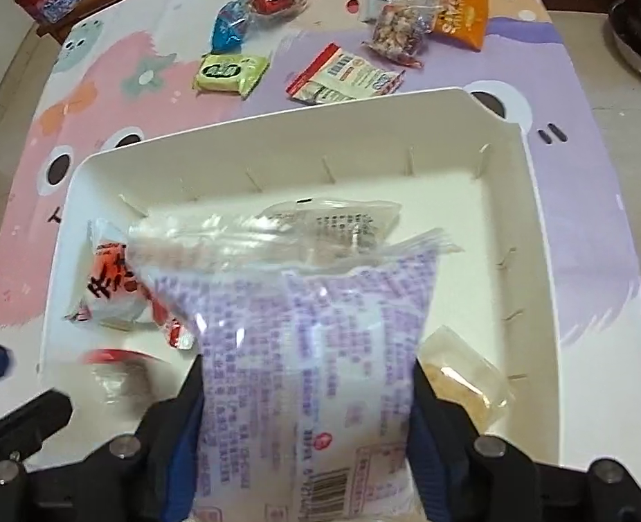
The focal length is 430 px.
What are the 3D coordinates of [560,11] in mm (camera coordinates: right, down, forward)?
(823, -835, 1080)

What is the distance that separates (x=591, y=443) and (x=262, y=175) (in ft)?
0.992

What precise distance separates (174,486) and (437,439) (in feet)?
0.185

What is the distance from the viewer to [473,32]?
1.031ft

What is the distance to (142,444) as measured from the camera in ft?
0.254

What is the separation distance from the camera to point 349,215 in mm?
263

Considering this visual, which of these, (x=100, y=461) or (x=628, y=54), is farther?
(x=628, y=54)

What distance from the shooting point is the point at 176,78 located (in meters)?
0.412

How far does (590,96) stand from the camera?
974 millimetres

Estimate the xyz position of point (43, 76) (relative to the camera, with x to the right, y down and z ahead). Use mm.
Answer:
(-1449, -970, 1725)

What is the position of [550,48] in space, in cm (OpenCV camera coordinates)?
(21.2, -19.1, 30.9)

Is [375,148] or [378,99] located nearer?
[378,99]

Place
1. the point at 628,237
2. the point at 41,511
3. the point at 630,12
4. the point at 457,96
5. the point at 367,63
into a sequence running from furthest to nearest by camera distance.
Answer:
the point at 630,12
the point at 367,63
the point at 628,237
the point at 457,96
the point at 41,511

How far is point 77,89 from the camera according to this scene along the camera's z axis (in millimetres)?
468

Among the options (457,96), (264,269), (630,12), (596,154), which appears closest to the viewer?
(264,269)

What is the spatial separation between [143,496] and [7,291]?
18.16 inches

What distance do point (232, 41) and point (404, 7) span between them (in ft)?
0.598

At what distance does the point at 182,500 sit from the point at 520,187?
21.4 cm

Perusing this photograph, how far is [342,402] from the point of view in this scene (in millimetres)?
101

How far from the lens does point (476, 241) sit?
277 mm

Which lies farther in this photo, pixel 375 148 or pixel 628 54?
pixel 628 54

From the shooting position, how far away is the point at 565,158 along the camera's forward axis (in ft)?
0.914

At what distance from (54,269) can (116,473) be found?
0.809ft
